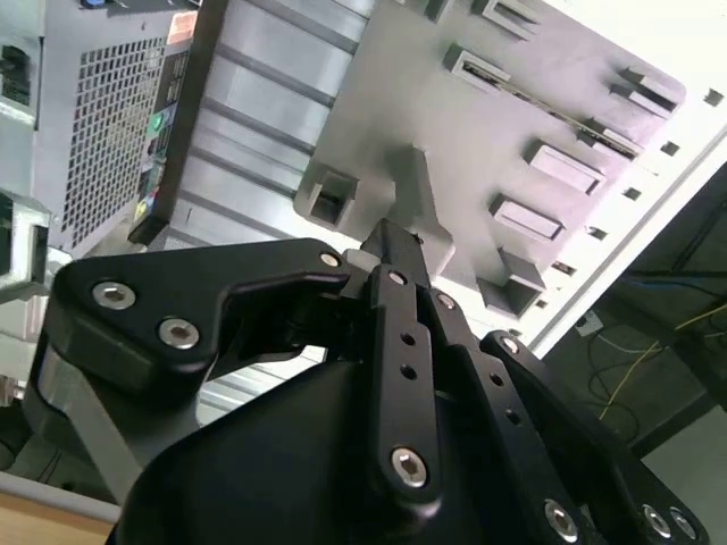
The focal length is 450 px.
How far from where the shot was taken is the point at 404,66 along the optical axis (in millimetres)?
304

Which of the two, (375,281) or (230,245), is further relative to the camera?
(375,281)

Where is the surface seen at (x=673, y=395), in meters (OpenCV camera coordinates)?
(1.115, 0.454, 1.593)

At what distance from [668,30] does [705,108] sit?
0.066m

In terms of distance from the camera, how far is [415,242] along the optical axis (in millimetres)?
168

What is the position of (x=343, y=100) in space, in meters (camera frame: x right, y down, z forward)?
(-0.013, -0.119, 0.318)

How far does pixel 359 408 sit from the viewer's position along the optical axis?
8.0cm

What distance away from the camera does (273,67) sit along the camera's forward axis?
31.4 centimetres

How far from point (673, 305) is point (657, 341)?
0.151 meters

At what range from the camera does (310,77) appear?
12.45 inches

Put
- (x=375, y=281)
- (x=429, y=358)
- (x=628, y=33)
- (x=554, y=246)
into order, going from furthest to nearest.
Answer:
(x=554, y=246) > (x=628, y=33) > (x=375, y=281) > (x=429, y=358)

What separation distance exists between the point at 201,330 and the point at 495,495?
0.055 meters

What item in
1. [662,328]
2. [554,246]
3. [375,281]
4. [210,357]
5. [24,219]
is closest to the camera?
[210,357]

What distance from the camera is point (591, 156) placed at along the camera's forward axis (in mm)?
328

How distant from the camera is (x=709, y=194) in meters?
1.159

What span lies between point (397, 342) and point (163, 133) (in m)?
0.283

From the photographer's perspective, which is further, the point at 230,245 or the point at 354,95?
the point at 354,95

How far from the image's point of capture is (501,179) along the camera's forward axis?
0.342m

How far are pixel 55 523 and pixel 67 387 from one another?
1.078 m

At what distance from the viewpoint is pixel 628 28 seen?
29.1 cm

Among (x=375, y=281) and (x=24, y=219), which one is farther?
(x=24, y=219)

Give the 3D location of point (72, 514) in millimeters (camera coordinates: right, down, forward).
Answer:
(-581, 494, 893)

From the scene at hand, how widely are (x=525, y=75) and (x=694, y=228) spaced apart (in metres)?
1.207
